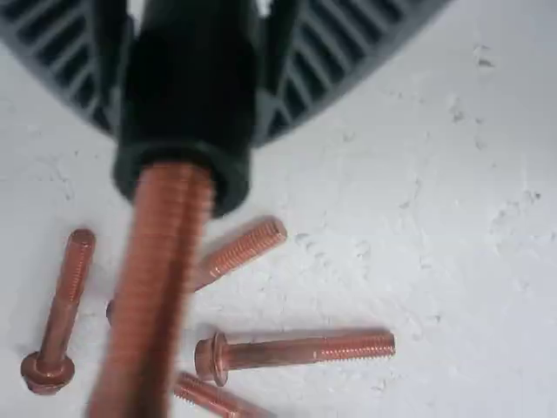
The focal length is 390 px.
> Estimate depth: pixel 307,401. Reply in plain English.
Pixel 307,401 sits 20.8 centimeters from the camera.
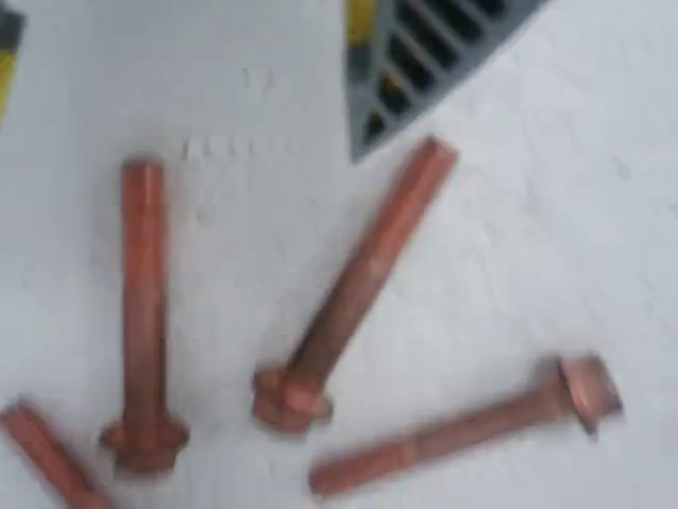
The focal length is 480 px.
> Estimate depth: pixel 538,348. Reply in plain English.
Pixel 538,348 sits 18.0 centimeters from the camera.
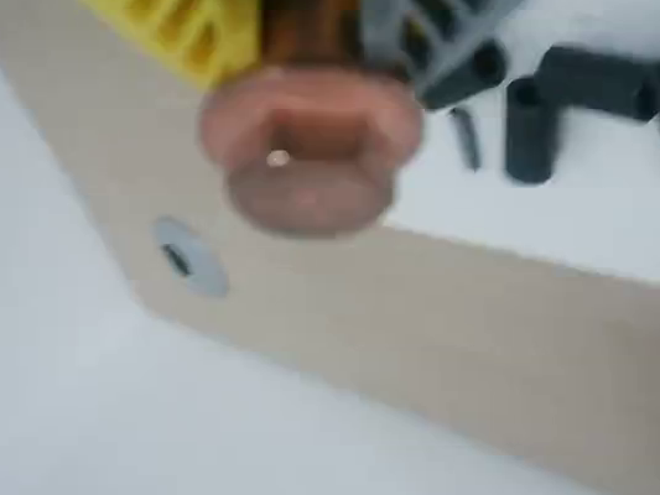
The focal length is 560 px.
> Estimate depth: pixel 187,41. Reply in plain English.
Pixel 187,41 sits 8.8 centimeters from the camera.
